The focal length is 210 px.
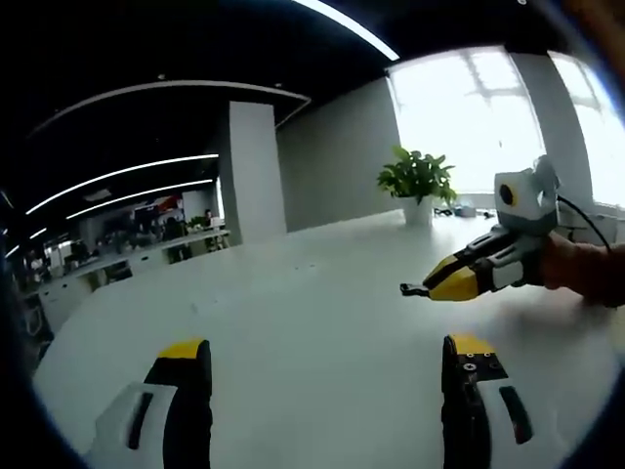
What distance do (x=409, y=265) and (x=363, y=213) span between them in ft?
7.795

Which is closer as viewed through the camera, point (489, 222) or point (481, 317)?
point (481, 317)

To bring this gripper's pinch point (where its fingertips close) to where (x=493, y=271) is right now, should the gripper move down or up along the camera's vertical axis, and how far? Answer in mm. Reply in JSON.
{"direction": "up", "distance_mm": 28}

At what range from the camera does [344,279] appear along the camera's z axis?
372mm

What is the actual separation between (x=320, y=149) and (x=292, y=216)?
1305mm

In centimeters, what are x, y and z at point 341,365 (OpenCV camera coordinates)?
(1.7, 11.0, 16.7)

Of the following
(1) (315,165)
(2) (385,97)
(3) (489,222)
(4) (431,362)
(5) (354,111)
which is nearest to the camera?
(4) (431,362)

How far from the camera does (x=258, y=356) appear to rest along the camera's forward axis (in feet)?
0.617

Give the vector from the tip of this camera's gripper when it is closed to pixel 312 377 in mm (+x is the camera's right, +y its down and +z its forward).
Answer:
(-6, 65, 31)

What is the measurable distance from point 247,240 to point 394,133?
7.319ft

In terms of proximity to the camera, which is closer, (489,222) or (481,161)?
(489,222)

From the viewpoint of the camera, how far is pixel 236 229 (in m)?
2.433

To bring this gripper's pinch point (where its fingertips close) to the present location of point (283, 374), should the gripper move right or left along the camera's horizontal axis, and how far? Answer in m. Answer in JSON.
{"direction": "left", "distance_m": 0.033}

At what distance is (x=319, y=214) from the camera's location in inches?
127.47

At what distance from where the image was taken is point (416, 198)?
738mm

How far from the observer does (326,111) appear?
2686 millimetres

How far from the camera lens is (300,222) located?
11.750 ft

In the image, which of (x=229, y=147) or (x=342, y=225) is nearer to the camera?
(x=342, y=225)

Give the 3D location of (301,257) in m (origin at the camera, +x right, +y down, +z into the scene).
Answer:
(-0.058, 0.032, 0.561)

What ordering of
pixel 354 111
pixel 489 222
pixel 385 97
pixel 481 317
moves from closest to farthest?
1. pixel 481 317
2. pixel 489 222
3. pixel 385 97
4. pixel 354 111

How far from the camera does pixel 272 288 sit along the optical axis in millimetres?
368

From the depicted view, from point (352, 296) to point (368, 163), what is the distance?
2498mm

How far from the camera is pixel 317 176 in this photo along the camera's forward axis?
10.130 feet

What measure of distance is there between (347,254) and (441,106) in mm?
2367

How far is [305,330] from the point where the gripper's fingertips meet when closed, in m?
0.119

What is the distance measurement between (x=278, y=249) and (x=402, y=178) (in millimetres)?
600

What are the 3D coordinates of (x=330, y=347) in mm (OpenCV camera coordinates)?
(8, 105, 196)
